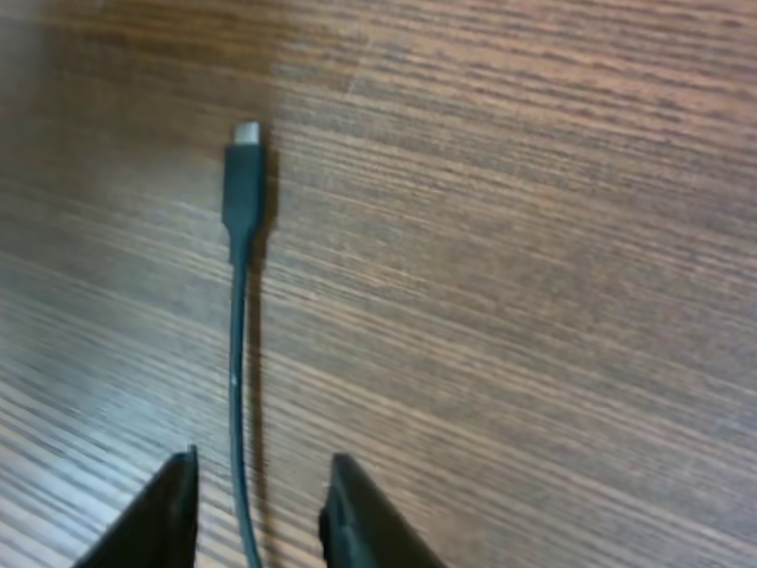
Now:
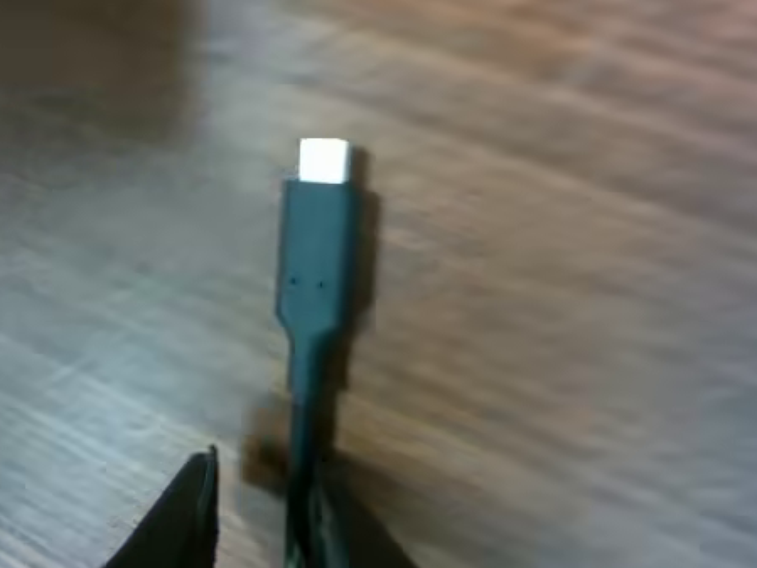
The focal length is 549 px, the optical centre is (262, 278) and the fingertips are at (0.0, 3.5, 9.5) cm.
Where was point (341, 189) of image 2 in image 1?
[256, 148]
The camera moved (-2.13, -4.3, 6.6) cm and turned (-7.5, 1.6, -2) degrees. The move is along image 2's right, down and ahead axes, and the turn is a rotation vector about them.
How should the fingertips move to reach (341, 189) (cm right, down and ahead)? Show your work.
In image 1: (256, 148)
Lens distortion: small
Corrected for the turn = (256, 148) rotated by (7.5, -1.6, 2) degrees = (246, 69)
Shift in y = 69 - 189 = -120 px
Pixels from centre = 69 - 278 = -209 px
Depth = (focal length · move down - pixels from centre · move ahead) / shift = (549 · (-4.3) - (-209) · 6.6) / (-120) = (-2360.7 - (-1379.4)) / (-120) = -981.3 / (-120) = 8.2 cm
Right of the camera = (x - centre x) · depth / focal length = (341 - 262) · 8.2 / 549 = 1.2 cm
Down from the camera = (y - centre y) · depth / focal length = (189 - 278) · 8.2 / 549 = -1.3 cm
Offset = (right, down, depth) - fingertips = (1.2, -1.3, 8.2) - (0.0, 3.5, 9.5) = (1.2, -4.8, -1.3) cm
Between the fingers? no
